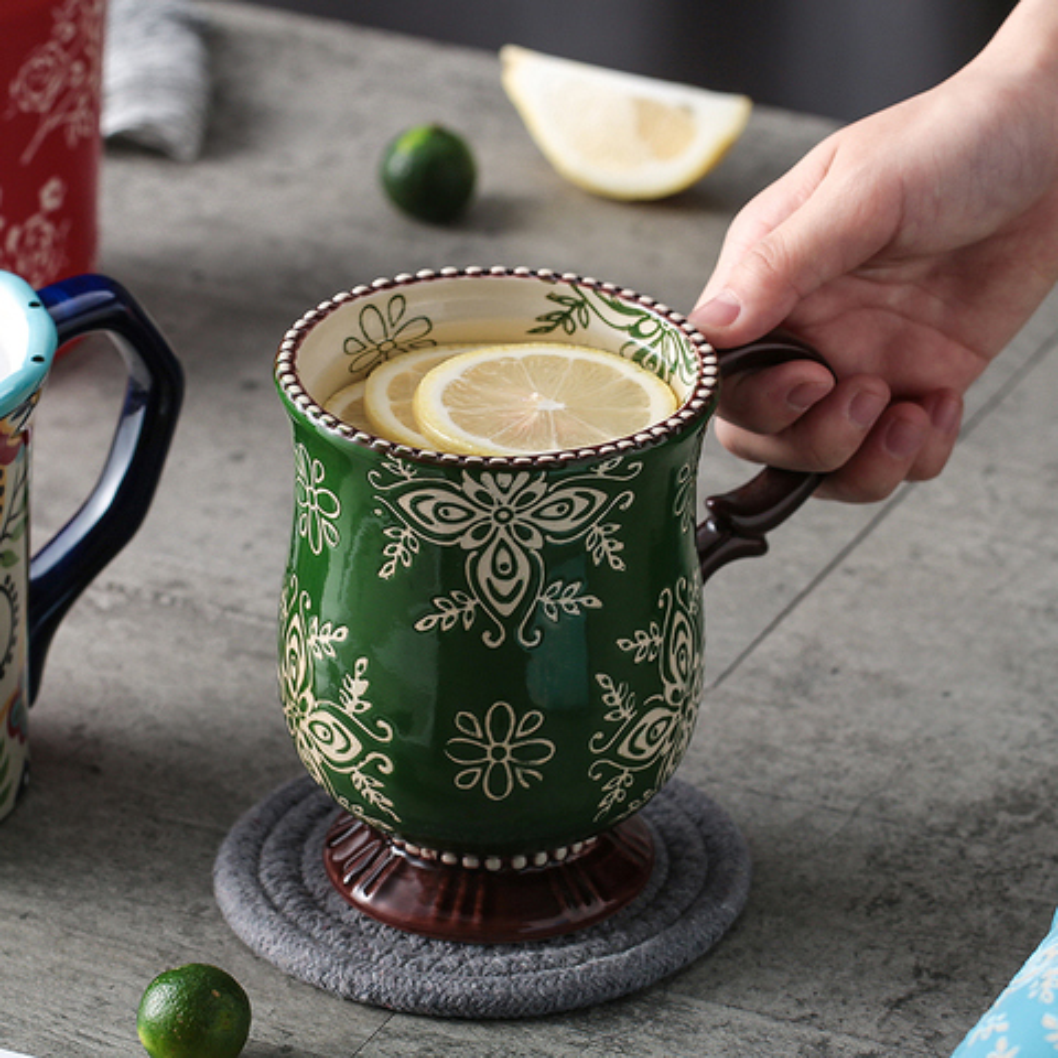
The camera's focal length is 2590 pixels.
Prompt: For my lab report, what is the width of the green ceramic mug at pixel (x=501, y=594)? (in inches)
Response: 3

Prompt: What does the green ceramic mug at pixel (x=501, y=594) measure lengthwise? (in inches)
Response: 5

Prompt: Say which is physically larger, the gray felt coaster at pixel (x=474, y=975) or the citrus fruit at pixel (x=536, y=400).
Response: gray felt coaster

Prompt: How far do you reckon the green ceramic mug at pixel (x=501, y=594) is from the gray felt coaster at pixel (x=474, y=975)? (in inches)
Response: 3

